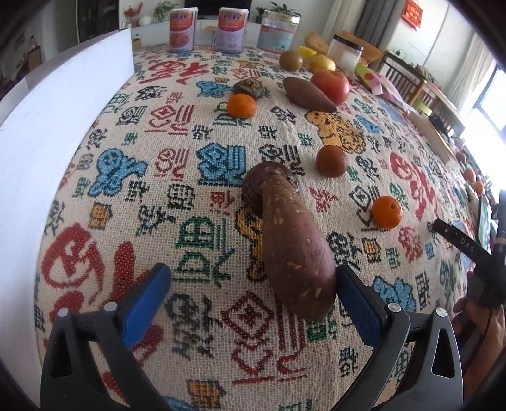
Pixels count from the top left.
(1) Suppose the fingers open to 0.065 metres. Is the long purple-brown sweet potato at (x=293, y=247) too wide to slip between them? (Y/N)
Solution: N
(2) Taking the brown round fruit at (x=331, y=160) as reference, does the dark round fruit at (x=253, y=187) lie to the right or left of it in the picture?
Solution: Left
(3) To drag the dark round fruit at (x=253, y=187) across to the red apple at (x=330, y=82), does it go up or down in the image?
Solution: Up
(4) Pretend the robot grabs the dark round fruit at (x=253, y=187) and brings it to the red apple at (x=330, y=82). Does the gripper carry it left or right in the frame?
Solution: Right
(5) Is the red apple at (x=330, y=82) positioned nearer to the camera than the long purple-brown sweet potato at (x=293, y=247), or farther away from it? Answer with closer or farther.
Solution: Farther
